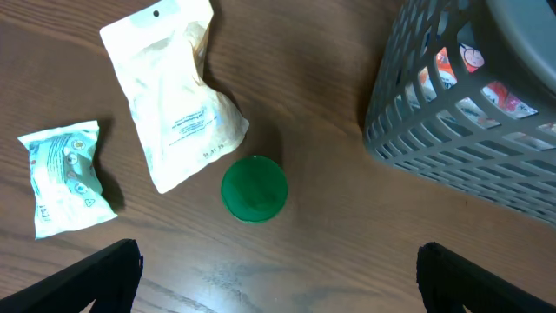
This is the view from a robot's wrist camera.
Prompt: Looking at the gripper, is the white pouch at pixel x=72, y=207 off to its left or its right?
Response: left

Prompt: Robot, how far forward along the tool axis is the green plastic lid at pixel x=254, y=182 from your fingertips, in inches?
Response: 6.5 in

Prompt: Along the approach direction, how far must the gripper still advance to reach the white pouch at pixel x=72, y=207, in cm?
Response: 16.9 cm

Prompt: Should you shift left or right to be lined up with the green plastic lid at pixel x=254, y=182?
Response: left

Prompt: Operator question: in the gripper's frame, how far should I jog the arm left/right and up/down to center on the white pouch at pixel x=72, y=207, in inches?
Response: left 8.6 in / down 4.1 in

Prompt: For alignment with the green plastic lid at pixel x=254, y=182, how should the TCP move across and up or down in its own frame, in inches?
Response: left 1.0 in / down 2.8 in

